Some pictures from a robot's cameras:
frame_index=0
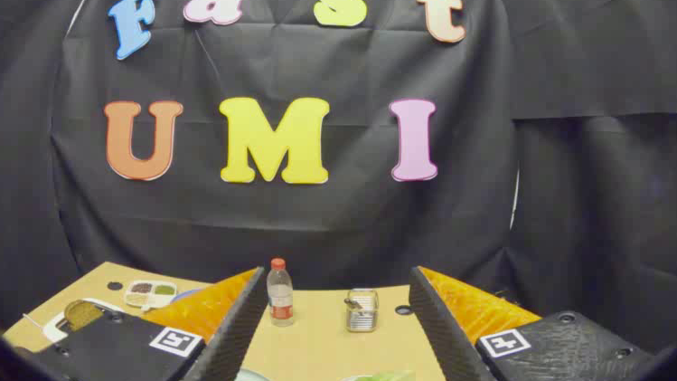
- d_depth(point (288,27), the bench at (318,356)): 26 cm
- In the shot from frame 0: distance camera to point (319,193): 95 cm
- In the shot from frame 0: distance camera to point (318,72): 87 cm
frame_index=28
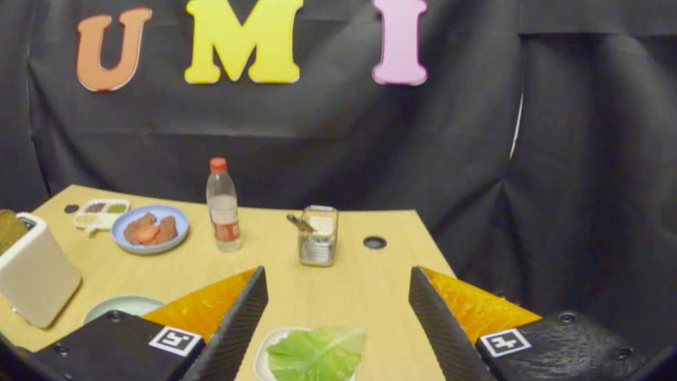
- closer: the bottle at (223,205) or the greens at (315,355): the greens
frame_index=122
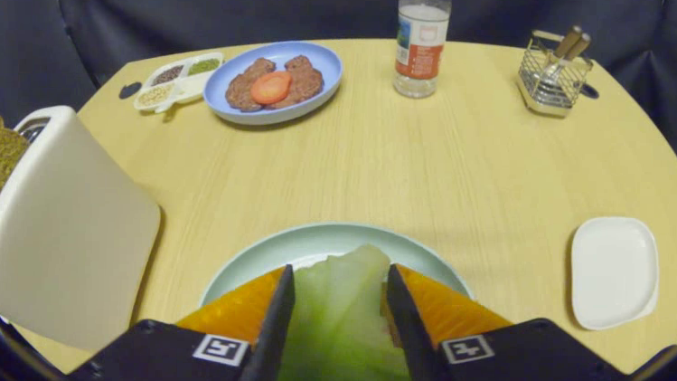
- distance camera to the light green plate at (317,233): 23 cm
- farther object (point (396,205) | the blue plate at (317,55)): the blue plate at (317,55)
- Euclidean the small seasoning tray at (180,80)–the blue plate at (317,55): 25 cm
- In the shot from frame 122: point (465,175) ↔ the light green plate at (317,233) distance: 17 cm
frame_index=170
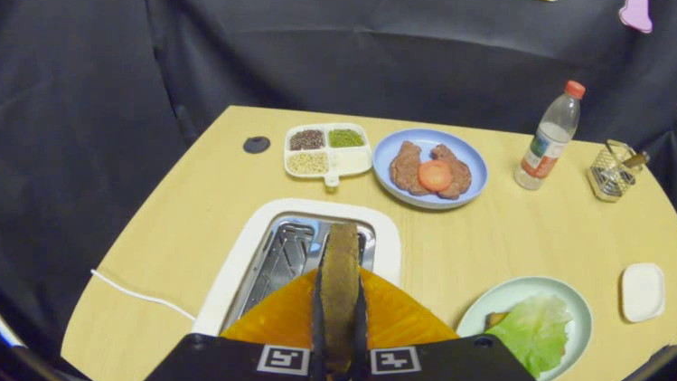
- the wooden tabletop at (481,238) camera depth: 39 cm
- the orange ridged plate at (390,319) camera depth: 10 cm
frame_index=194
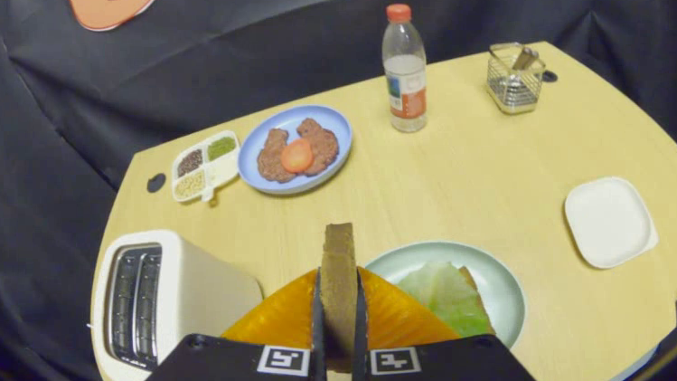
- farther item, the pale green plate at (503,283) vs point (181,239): the pale green plate at (503,283)
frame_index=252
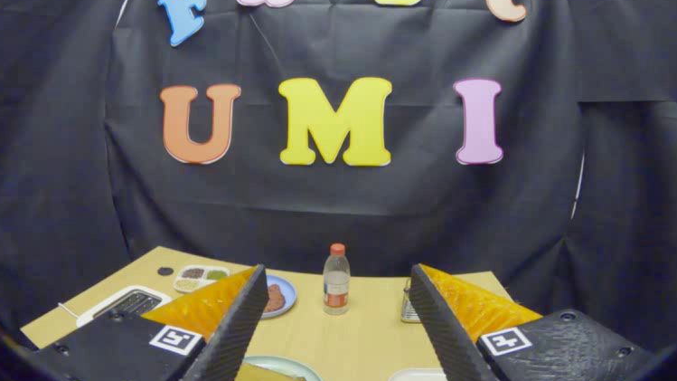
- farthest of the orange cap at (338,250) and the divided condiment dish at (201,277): the divided condiment dish
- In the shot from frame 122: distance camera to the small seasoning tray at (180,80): 41 cm
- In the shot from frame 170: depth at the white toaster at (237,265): 18 cm
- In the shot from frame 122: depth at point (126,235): 20 cm
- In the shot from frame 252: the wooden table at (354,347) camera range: 56 cm
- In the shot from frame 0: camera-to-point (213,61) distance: 82 cm
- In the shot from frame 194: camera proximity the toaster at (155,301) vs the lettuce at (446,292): the toaster
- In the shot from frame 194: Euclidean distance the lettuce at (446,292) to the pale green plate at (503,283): 7 cm
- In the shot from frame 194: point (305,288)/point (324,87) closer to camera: point (305,288)
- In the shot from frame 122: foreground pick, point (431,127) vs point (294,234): point (294,234)
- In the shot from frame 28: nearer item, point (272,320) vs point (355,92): point (272,320)
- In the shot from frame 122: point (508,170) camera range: 28 cm
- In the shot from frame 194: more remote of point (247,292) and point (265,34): point (265,34)
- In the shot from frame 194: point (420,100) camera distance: 42 cm
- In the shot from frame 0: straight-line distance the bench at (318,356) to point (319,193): 58 cm
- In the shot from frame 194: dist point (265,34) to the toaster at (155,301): 65 cm
